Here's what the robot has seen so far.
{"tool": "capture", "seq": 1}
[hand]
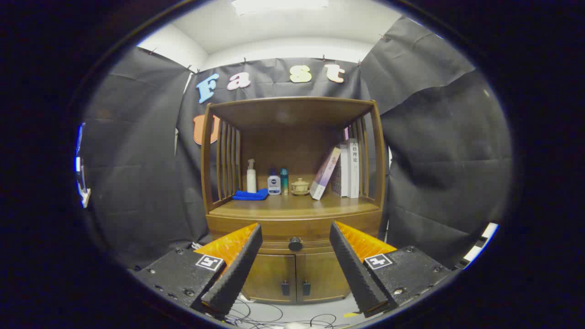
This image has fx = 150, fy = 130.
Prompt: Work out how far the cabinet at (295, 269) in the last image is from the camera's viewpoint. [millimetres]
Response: 356

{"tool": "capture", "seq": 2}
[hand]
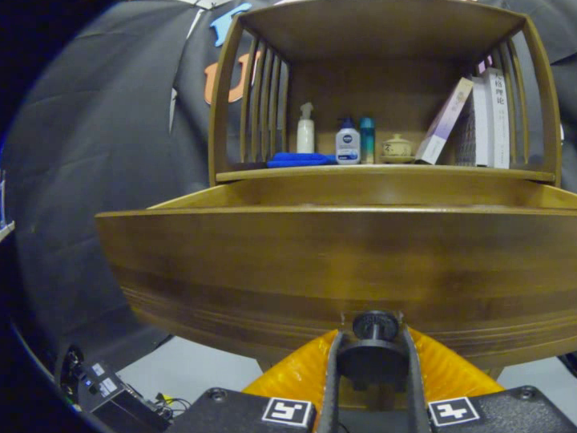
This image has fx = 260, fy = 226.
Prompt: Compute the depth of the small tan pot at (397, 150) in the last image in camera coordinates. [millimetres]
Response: 545

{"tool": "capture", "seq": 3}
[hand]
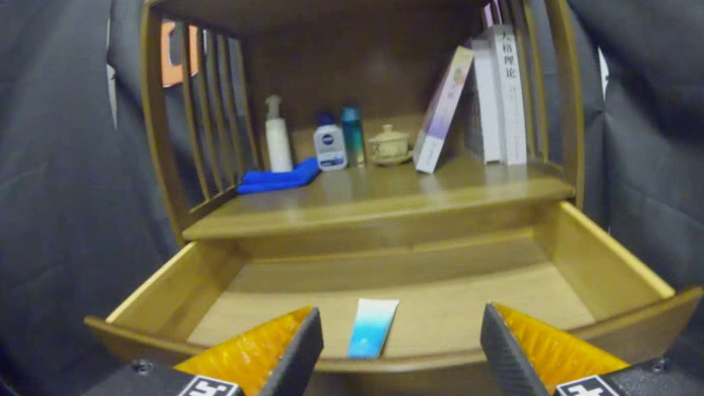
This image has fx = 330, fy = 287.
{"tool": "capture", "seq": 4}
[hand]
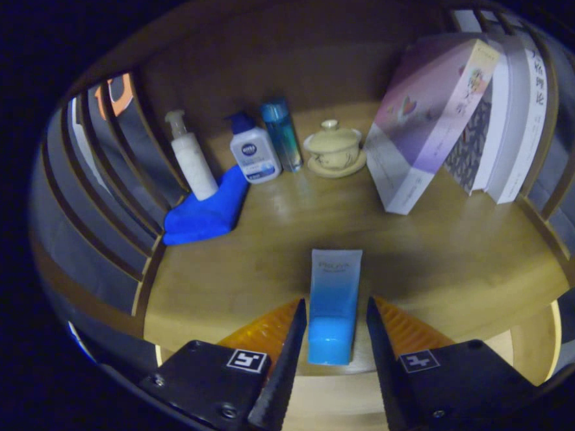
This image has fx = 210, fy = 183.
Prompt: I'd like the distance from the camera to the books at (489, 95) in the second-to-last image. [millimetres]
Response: 481

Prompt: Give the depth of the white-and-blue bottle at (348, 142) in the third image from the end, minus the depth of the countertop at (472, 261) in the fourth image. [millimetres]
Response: 478

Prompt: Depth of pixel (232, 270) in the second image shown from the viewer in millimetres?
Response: 167

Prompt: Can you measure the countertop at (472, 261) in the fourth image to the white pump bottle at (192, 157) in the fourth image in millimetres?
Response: 409

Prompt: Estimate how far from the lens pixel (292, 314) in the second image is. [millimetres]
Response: 160

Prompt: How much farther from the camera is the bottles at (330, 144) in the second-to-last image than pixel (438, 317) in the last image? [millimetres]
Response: 548

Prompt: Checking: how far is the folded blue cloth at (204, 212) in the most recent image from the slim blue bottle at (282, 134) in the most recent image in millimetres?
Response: 171

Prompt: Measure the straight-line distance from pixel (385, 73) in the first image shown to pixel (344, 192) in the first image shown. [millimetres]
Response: 1109

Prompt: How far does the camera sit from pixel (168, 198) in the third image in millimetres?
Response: 397

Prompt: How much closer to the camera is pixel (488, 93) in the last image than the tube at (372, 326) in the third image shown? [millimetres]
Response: 247

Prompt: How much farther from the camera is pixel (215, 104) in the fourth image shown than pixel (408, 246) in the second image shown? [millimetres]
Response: 151

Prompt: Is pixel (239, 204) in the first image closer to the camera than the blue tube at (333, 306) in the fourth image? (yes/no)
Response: No

